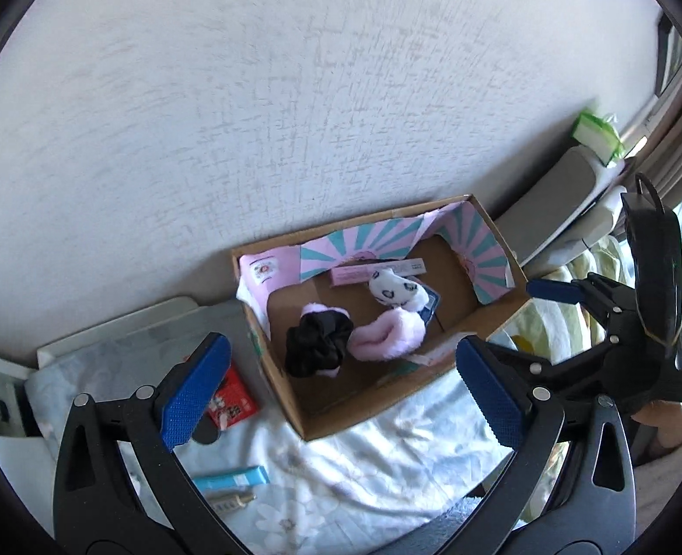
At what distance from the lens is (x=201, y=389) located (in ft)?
0.254

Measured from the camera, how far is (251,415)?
24.8cm

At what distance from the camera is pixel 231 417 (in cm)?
23.3

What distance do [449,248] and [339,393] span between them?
262mm

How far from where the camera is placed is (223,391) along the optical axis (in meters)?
0.240

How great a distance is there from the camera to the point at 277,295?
0.306 m

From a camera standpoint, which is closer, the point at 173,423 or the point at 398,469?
the point at 173,423

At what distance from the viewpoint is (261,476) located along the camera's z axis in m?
0.217

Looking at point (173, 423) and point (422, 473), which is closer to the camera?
point (173, 423)

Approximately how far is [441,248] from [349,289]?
161mm

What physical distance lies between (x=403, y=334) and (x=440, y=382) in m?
0.108

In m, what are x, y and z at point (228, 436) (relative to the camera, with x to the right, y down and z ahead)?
(-0.119, 0.169, 0.230)

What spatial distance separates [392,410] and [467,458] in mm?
136

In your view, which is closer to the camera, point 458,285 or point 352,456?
point 352,456

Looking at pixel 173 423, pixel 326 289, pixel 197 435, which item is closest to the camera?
pixel 173 423

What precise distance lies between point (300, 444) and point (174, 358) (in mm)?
167

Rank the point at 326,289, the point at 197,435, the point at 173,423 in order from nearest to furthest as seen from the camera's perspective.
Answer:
the point at 173,423 < the point at 197,435 < the point at 326,289

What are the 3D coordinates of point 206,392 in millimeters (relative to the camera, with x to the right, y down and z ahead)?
(-48, 41, 80)

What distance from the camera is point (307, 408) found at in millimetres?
261

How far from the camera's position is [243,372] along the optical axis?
0.863 feet

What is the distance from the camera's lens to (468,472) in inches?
10.06

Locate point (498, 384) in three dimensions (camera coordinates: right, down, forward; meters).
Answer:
(0.049, 0.034, 0.069)

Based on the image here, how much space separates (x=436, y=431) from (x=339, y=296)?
209 mm
